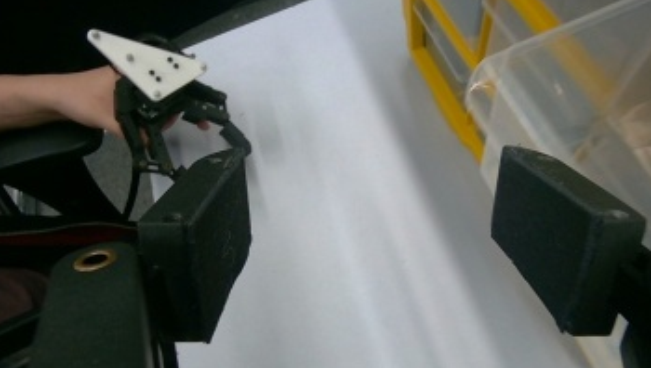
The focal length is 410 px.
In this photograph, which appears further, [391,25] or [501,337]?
[391,25]

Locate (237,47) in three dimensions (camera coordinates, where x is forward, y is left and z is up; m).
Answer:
(0.579, 0.124, 0.194)

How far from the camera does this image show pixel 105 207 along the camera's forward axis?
60.2 centimetres

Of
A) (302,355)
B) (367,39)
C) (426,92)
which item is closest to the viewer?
(302,355)

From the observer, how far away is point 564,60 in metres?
0.142

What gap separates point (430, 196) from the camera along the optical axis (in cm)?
42.2

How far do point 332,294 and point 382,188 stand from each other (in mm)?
124

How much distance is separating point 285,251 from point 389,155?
0.514 ft

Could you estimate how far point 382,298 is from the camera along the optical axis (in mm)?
389

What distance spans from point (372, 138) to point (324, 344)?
22.9 cm

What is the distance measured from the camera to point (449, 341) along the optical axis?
1.183 ft

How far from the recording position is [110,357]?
0.173 ft

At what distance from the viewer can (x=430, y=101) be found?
472 mm

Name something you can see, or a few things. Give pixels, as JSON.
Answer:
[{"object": "clear drawer", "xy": [620, 92]}]

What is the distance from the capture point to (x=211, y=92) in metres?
0.430

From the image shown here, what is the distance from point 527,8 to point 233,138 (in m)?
0.302

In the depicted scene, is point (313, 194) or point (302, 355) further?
point (313, 194)

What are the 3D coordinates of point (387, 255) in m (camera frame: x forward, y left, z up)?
(0.406, -0.063, -0.072)
